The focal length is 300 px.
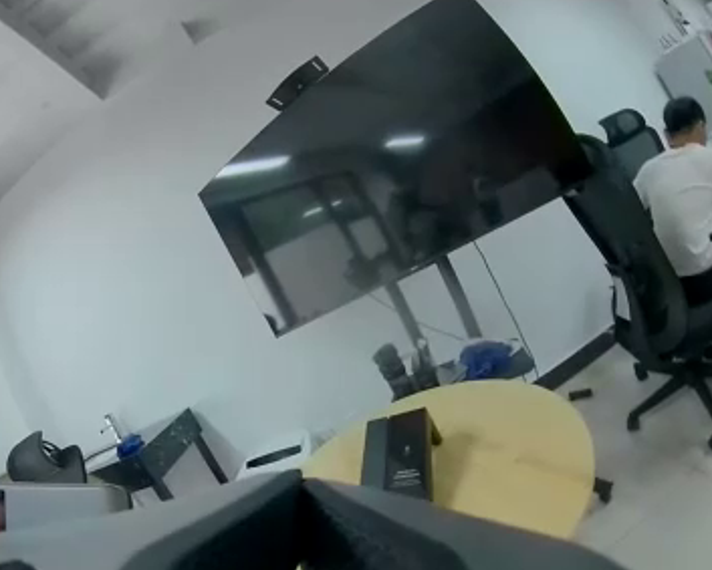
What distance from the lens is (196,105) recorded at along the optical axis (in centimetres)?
133.3

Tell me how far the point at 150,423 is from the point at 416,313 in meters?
1.515

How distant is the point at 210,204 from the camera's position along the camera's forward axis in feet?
3.627

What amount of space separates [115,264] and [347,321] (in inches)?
49.14

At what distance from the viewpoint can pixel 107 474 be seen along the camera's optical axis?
828 mm

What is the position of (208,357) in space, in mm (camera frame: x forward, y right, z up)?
(1331, -714, -351)

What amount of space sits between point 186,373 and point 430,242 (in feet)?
4.174

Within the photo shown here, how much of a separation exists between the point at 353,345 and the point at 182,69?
1.742 m

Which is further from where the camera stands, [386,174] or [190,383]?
[190,383]

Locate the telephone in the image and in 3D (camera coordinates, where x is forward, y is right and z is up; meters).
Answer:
(404,456), at (0.426, 0.082, -0.259)

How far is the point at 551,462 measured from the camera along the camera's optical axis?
0.347 metres

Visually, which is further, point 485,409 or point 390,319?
point 390,319

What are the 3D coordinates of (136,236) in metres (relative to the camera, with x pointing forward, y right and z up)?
(1.297, -1.108, 0.277)

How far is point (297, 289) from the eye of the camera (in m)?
1.069

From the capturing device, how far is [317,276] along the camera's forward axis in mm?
1037

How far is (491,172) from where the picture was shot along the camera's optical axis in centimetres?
81.7

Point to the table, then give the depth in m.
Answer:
(519, 440), 0.425 m

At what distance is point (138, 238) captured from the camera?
129.8 centimetres

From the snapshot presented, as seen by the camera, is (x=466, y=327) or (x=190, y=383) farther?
(x=190, y=383)
